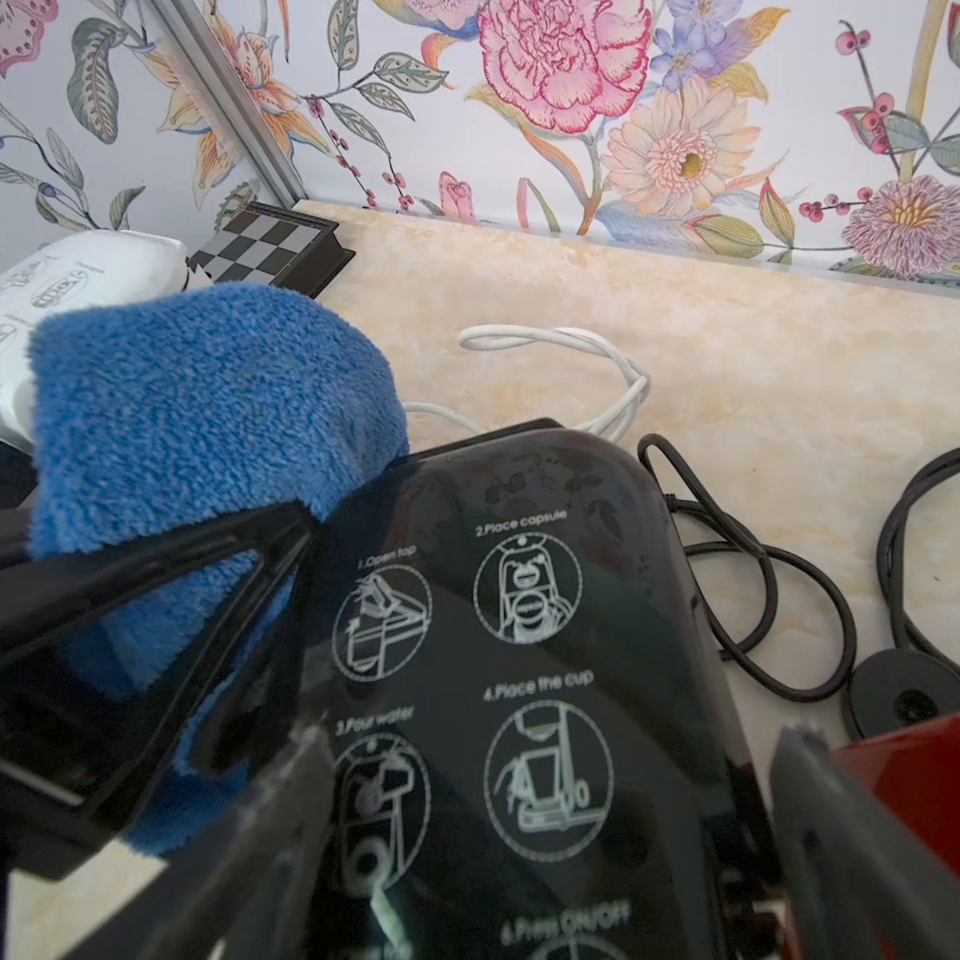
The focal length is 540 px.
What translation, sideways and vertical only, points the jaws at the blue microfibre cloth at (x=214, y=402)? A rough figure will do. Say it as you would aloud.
Left by eight centimetres, then up by four centimetres.
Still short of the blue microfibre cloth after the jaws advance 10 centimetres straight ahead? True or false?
False.
